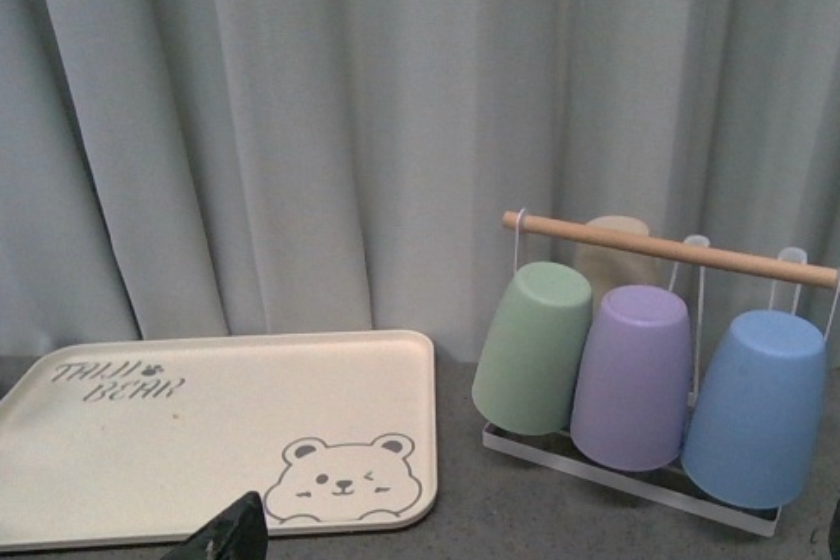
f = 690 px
Q1. Hey, if I nudge the gripper 6 inches forward, are the fingertips going to end up short of the cup rack at (x=668, y=486)? True or false?
A1. true

Q2. Does the cup rack at (x=668, y=486) show up to the left of the hand in the frame? True or false?
A2. false

